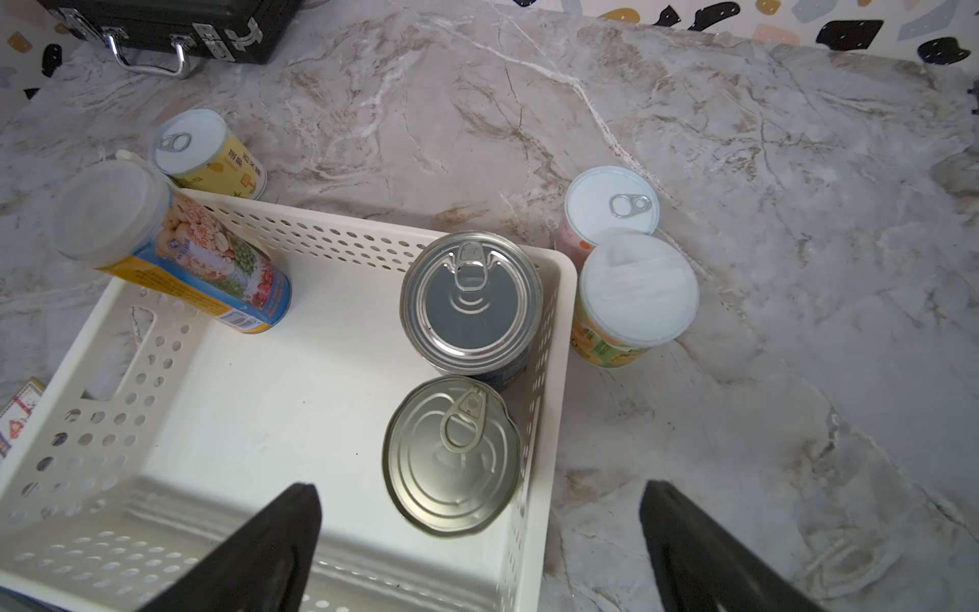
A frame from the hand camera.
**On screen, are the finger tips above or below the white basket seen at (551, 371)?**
below

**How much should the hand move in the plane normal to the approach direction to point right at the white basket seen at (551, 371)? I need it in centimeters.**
right: 4.2 / down: 4.3

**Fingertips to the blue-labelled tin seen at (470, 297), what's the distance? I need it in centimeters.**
12.5

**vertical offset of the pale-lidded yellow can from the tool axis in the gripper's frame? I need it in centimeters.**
up: 2.0

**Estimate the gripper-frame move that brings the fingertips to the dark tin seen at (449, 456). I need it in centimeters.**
left: 1.8 / down: 5.9 / forward: 6.5

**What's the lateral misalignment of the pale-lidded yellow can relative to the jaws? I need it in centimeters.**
left: 19.7

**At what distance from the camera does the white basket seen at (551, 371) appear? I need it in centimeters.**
21.6

